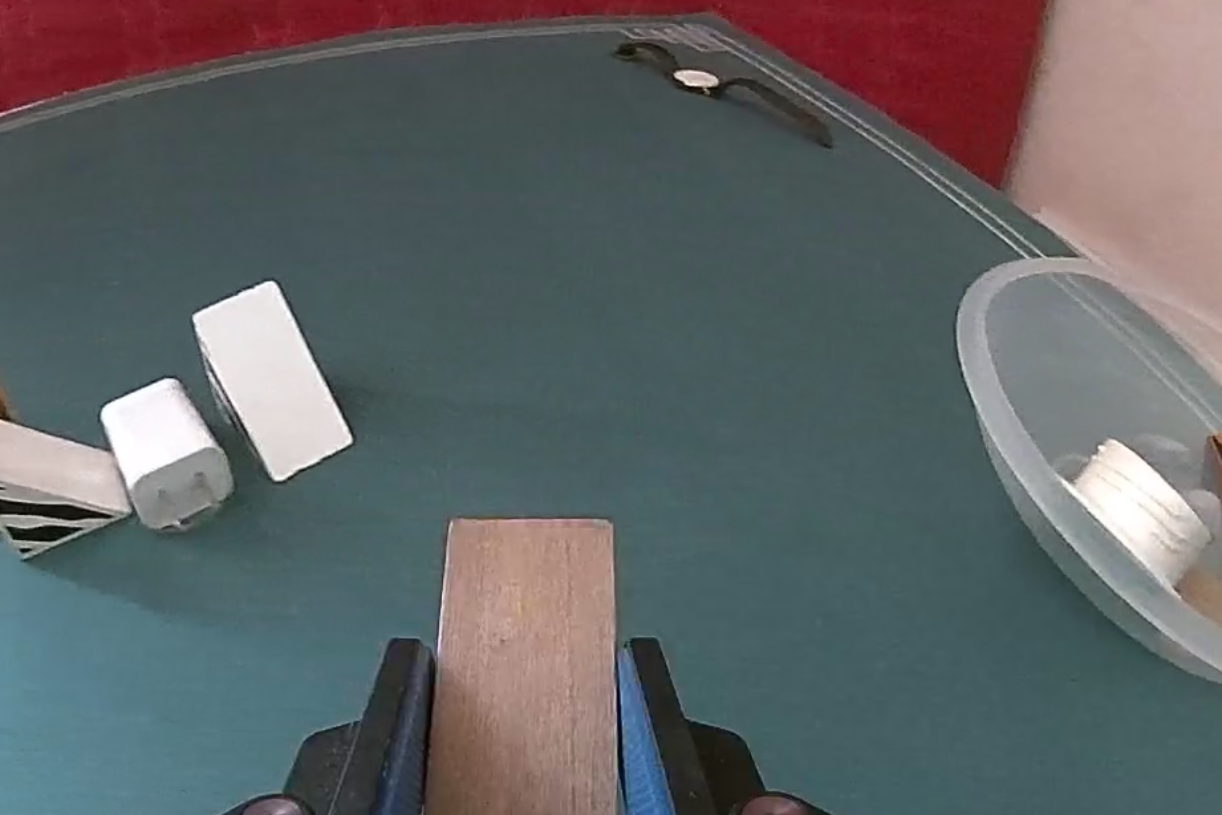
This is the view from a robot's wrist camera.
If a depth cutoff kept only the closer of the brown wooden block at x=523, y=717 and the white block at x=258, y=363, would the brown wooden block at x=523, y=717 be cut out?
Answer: No.
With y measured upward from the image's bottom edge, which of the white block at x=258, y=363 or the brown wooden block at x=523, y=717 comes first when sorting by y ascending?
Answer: The brown wooden block.
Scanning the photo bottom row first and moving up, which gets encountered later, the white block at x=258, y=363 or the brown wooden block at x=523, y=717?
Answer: The white block.
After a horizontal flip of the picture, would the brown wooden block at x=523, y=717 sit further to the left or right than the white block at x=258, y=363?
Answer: Left.
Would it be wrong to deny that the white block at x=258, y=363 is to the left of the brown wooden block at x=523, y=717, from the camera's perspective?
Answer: Yes.
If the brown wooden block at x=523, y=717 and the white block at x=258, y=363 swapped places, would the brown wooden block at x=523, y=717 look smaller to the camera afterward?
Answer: Yes.
